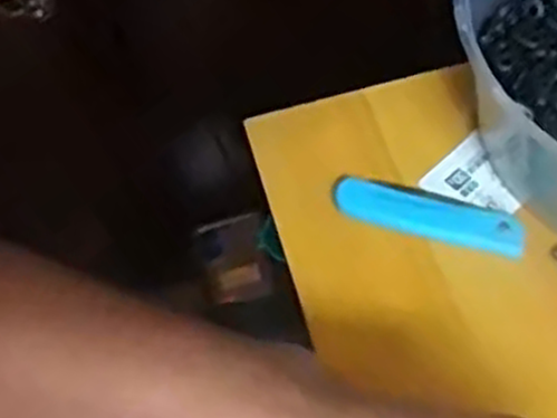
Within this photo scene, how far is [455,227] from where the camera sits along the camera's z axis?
0.470 meters

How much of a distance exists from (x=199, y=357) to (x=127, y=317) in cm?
3.4

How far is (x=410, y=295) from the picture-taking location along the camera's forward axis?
45.6 cm

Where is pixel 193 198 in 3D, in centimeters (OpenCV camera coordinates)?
(-8.3, -1.2, 85.3)

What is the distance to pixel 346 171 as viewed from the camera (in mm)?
483

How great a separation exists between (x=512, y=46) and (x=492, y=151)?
0.062m

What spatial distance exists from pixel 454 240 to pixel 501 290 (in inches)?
1.36

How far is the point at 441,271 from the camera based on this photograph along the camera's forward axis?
46.2 cm

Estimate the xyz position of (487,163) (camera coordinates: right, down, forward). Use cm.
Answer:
(11.7, -2.6, 49.1)

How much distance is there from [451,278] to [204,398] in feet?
0.605

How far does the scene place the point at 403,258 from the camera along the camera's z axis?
46.5cm

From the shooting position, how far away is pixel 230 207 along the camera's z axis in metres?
0.863

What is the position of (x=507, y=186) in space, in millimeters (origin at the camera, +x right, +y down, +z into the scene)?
(126, -14, 484)

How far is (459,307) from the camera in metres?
0.454

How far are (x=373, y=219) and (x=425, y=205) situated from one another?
3.0 cm

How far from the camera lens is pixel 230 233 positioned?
87.1 cm

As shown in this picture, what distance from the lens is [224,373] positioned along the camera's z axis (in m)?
0.323

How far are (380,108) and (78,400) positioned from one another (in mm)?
251
